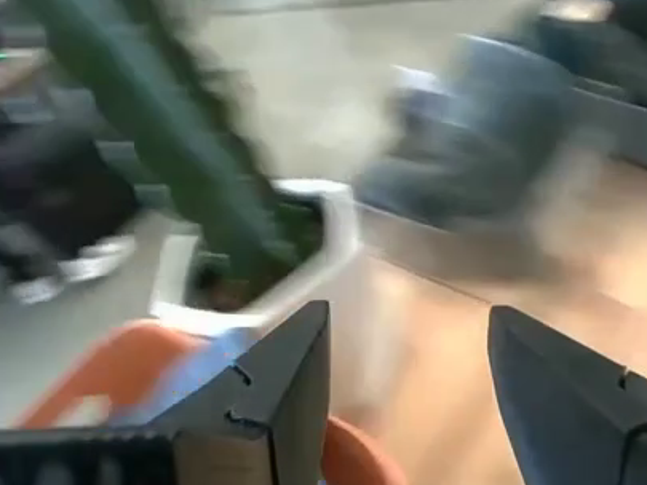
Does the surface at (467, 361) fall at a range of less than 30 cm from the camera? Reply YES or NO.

NO

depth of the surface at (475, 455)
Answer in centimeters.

About 32.8 cm.

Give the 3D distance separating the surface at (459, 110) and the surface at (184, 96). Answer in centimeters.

They're about 23.4 cm apart.

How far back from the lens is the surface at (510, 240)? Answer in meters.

It's about 0.396 m away.

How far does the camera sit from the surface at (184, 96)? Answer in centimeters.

Estimated at 26.4 cm.

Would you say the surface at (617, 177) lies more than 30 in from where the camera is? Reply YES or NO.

NO

